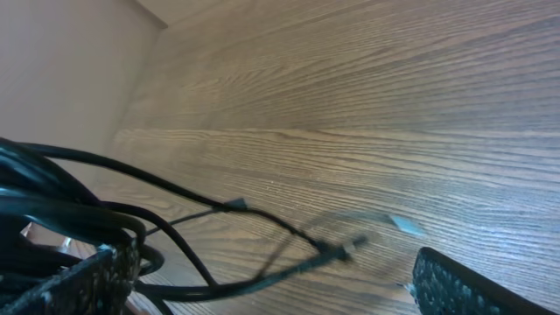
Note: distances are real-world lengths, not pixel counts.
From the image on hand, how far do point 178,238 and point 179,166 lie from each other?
0.506ft

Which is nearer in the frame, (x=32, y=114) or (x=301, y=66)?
(x=301, y=66)

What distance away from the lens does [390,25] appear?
0.386m

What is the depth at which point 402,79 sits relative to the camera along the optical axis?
34.8 centimetres

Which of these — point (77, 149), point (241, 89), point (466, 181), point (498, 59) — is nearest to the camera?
point (466, 181)

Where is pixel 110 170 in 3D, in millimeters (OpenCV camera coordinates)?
(-486, 41, 822)

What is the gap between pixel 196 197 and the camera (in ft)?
1.707

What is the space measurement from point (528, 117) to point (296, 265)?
11.09 inches

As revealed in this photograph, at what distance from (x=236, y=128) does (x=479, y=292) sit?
0.475m

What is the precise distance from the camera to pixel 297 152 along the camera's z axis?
0.410 m

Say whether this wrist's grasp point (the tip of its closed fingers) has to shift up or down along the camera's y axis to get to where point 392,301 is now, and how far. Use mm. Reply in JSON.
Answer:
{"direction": "down", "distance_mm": 105}

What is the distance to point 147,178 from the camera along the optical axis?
667 mm

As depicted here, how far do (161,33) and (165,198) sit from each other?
2.164ft

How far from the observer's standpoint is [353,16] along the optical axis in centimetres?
43.6

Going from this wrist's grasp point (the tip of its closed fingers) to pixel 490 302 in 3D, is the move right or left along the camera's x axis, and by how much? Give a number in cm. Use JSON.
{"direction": "right", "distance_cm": 4.8}

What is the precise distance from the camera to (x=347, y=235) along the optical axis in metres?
0.321

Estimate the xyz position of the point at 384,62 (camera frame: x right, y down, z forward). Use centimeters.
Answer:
(14.1, -12.3, 37.2)

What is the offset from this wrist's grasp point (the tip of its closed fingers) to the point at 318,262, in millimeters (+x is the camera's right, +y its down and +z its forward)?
(48, 90, 236)

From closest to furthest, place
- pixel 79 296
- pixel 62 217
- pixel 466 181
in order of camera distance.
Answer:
pixel 79 296 → pixel 62 217 → pixel 466 181

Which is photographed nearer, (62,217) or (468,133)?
(62,217)

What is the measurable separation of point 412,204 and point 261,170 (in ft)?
0.738

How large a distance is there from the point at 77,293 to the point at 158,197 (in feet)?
1.900

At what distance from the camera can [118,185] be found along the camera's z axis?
0.755 m

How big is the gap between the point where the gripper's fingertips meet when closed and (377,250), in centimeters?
23.5

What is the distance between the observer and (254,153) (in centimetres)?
46.5

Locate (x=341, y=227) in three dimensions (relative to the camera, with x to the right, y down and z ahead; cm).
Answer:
(7.5, 8.2, 32.9)
